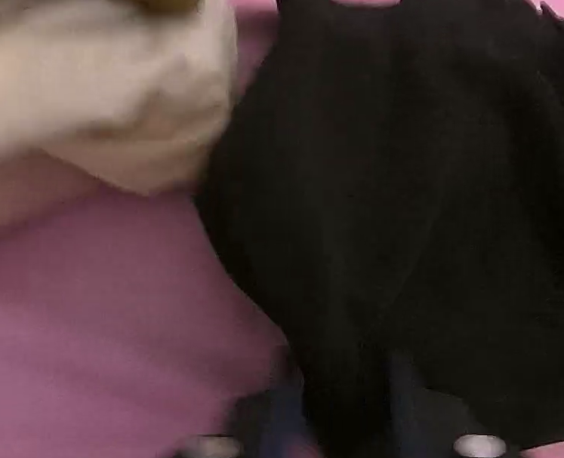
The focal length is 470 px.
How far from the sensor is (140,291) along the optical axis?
13.9 centimetres

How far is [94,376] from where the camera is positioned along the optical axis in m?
0.129

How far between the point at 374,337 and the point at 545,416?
5.7 centimetres

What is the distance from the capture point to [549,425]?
0.109 m

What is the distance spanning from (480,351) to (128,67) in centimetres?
13.0

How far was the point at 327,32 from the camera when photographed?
177 millimetres

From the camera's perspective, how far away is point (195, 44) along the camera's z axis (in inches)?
5.63

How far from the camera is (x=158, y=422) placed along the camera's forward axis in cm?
12.2

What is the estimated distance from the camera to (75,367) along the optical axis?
0.428ft

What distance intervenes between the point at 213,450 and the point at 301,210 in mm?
69

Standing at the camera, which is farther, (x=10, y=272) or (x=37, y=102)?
(x=10, y=272)

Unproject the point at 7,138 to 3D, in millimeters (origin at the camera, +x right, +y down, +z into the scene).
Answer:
(-82, -27, 120)

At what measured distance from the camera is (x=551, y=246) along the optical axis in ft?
0.423

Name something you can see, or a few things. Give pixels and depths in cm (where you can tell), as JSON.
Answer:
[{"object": "black garment", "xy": [493, 225]}, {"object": "pink bedcover", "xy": [101, 299], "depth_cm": 13.7}]

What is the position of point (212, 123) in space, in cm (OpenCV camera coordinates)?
(-2.5, -3.6, 15.9)

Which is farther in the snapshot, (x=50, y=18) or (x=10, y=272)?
(x=10, y=272)
